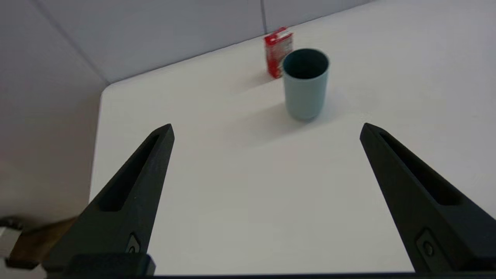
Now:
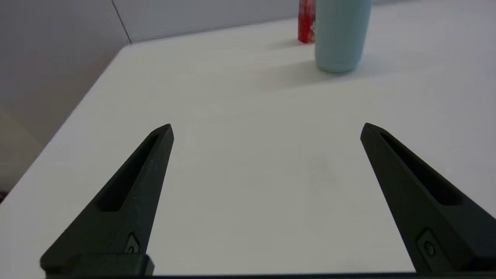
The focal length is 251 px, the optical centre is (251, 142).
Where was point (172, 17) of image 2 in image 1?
[143, 55]
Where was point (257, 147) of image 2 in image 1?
[253, 210]
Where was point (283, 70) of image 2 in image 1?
[260, 117]
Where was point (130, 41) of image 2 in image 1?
[107, 82]
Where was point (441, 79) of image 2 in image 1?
[384, 121]
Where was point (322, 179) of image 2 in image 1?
[303, 236]
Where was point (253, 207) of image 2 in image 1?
[260, 266]
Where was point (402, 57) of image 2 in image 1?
[356, 94]
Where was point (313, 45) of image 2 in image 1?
[281, 81]
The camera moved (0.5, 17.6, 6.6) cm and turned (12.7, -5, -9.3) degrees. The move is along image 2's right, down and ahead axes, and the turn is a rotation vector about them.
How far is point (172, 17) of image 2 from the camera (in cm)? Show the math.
In image 1: (143, 55)
Lens distortion: small
With the camera's turn undone = (143, 55) rotated by (-12.7, 5, 9.3) degrees = (183, 102)
Parallax in y = 102 − 17 = 85 px
Pixels from centre = 102 − 142 = -40 px
Depth = (focal length × move down − pixels from centre × move ahead) / parallax = (251 × 17.6 − (-40) × 6.6) / 85 = (4417.6 − (-264)) / 85 = 4681.6 / 85 = 55.1 cm
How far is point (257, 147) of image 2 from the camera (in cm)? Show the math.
In image 1: (253, 210)
Lens distortion: small
With the camera's turn undone = (253, 210) rotated by (-12.7, 5, 9.3) degrees = (259, 276)
Parallax in y = 276 − 147 = 129 px
Pixels from centre = 276 − 142 = 134 px
Depth = (focal length × move down − pixels from centre × move ahead) / parallax = (251 × 17.6 − 134 × 6.6) / 129 = (4417.6 − 884.4) / 129 = 3533.2 / 129 = 27.4 cm
